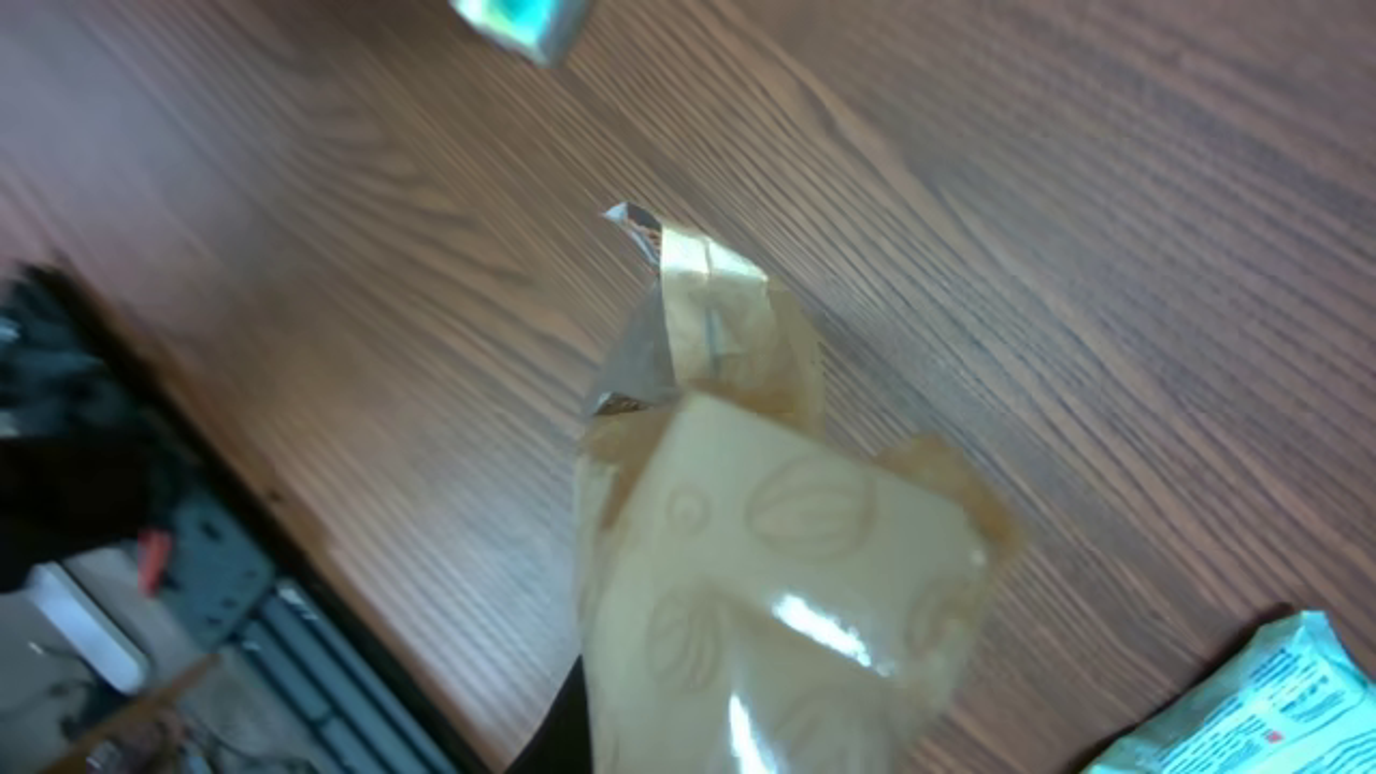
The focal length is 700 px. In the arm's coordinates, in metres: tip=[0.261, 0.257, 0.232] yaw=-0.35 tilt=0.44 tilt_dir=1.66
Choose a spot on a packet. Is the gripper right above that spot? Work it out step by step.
Packet: at (1278, 717)
Going straight down, the gripper lands at: (784, 442)
Gap right in the image ≈ 0.191 m
Gap up in the image ≈ -0.098 m
Image right, in the arm's axes = (cos(yaw), sin(yaw)) = (cos(-0.35), sin(-0.35)) = (0.939, -0.343)
Image up, in the arm's axes = (-sin(yaw), cos(yaw)) = (0.343, 0.939)
Move = gap right × image right + gap up × image up = 0.191 × (0.939, -0.343) + (-0.098) × (0.343, 0.939) = (0.146, -0.158) m
New position = tip + move = (0.261, 0.257) + (0.146, -0.158) = (0.407, 0.099) m
Distance to move = √(0.146² + (-0.158)²) = 0.215 m
Lined up (within 0.02 m)? 0.215 ≥ 0.02, so no
